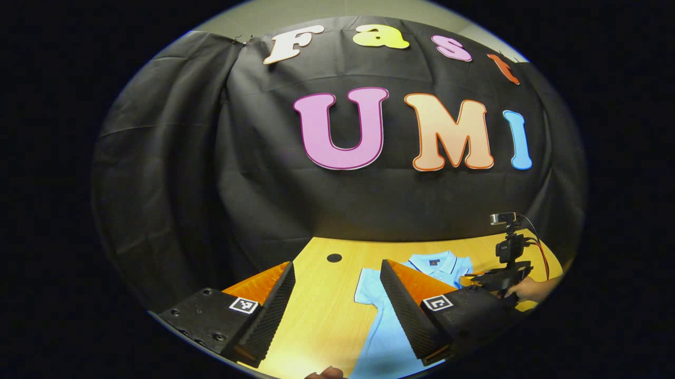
Is distance camera to the point at 308,216 smaller than 200 cm? (Y/N)
Y
Guess how far the point at 457,115 is from the lens. Answer in cm.
Approximately 39.9 cm.
What is the depth value of the point at 414,98 in cm?
It's 41.6 cm away.
Estimate the distance between the camera and the point at 230,111. Answer in cm.
Around 52.6 cm.
How much greater is the camera distance to the point at 236,157 than to the point at 338,89 in cm?
Looks like 13.1 cm.
How far is it from the point at 457,115 over to the point at 230,111 in cm?
About 87.6 cm.
need distance the point at 338,89 to the point at 414,98
Answer in cm.
The distance is about 25.1 cm.
How far off is the point at 233,202 from whoever took this picture in cm?
Its depth is about 65.0 cm.
